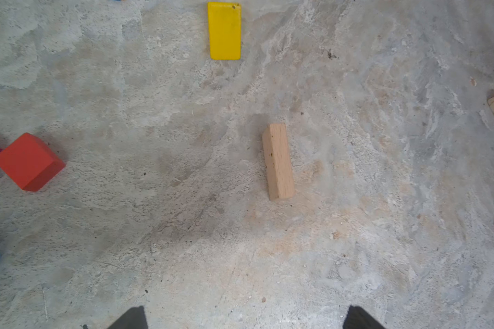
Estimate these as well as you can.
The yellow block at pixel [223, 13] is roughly 0.029 m across.
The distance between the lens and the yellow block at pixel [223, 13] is 0.202 m.
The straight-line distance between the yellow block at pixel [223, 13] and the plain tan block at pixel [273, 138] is 0.115 m.
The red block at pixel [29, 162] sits 0.174 m from the camera.
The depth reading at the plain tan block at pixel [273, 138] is 0.190 m.
